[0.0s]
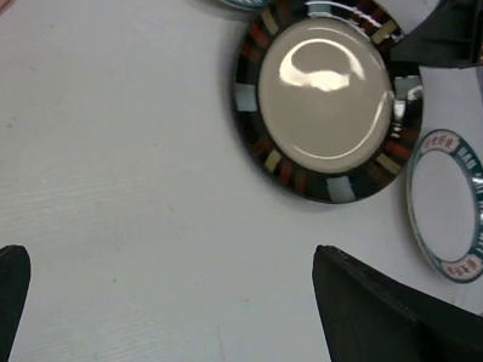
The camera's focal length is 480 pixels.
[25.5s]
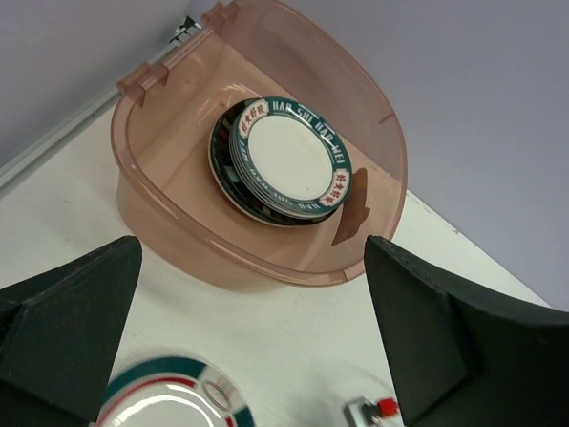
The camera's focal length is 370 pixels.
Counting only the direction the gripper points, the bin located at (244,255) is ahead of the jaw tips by 9.1 centimetres.
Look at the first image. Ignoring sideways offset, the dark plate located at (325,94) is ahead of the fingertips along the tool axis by 34.1 centimetres.
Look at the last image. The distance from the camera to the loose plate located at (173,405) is 39.2 centimetres.
